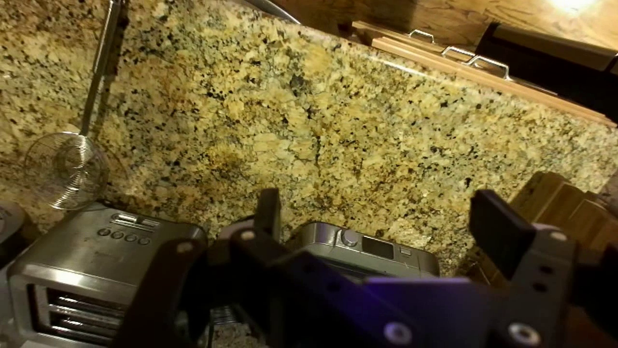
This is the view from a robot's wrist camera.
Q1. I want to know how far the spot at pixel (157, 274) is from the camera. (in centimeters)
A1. ~9.6 centimeters

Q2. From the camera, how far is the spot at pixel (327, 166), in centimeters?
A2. ~65.5 centimeters

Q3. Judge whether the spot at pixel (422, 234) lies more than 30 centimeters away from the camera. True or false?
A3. true

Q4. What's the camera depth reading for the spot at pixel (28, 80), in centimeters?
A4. ~60.4 centimeters

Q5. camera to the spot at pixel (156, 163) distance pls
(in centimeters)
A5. ~66.6 centimeters

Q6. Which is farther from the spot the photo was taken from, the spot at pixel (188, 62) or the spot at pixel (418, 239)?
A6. the spot at pixel (418, 239)

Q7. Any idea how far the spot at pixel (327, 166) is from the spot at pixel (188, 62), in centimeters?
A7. ~29.6 centimeters

